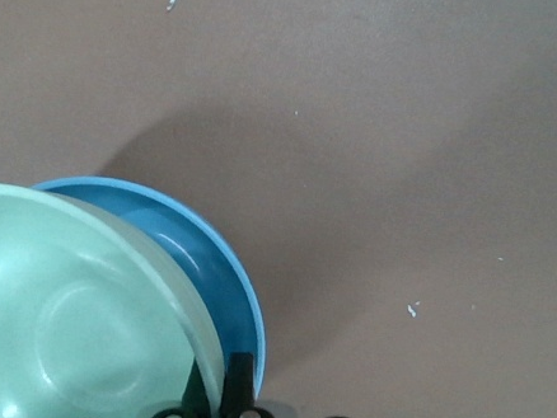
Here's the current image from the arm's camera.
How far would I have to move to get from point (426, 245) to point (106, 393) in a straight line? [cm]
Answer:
It comes to 15.3 centimeters.
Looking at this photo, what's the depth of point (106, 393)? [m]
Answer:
It's roughly 0.193 meters from the lens.
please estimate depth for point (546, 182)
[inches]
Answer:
It's about 8.8 inches away.
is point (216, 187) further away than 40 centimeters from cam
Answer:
No.
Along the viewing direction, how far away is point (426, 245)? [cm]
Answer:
Its depth is about 23.1 centimeters.
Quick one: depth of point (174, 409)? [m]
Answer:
It's about 0.120 meters away.
